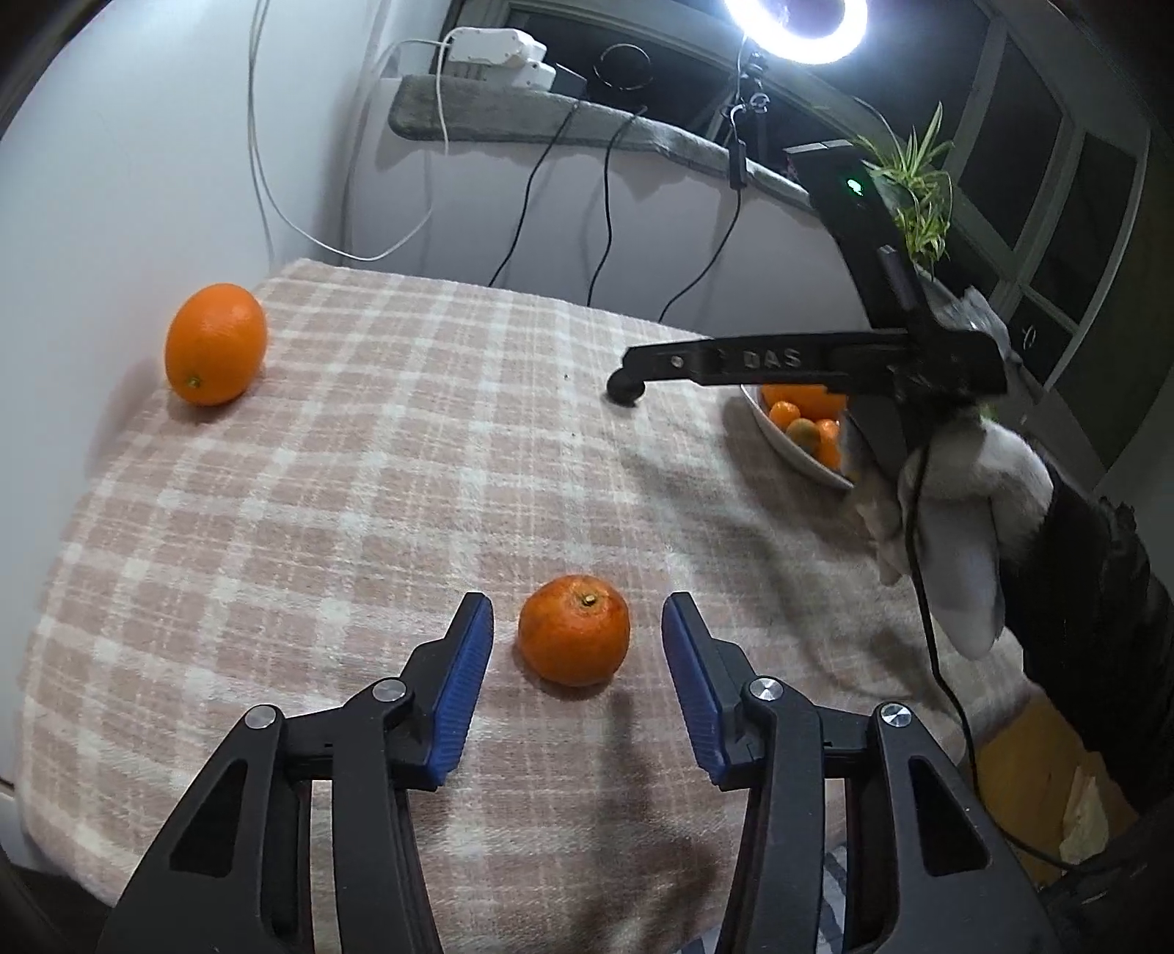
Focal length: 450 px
[request] Making a two-panel strip of the small mandarin @ (574, 628) and the large orange @ (215, 343) arranged as they are in the photo, which panel goes on the left, the large orange @ (215, 343) or the small mandarin @ (574, 628)?
A. the small mandarin
B. the large orange
[reply] B
[request] If a line-scan sensor read this frame column by column starting from the left edge, which would it capture first, the large orange @ (215, 343) or the small mandarin @ (574, 628)?
A. the large orange
B. the small mandarin
[reply] A
